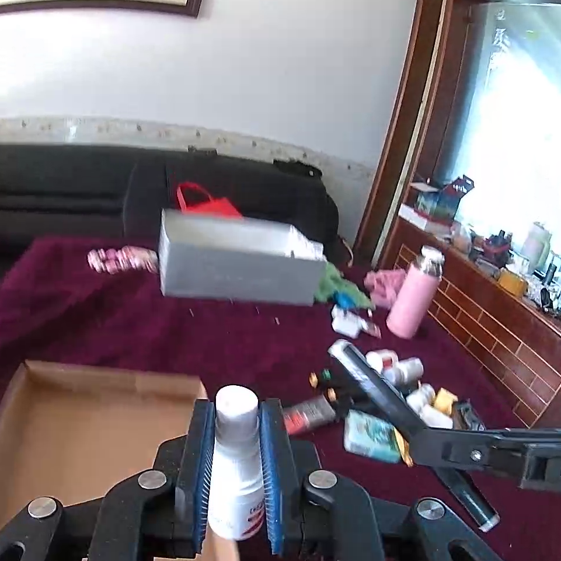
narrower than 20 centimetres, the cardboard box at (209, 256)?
no
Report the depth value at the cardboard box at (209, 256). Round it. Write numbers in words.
fifty-seven centimetres
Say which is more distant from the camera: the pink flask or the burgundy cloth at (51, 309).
the pink flask
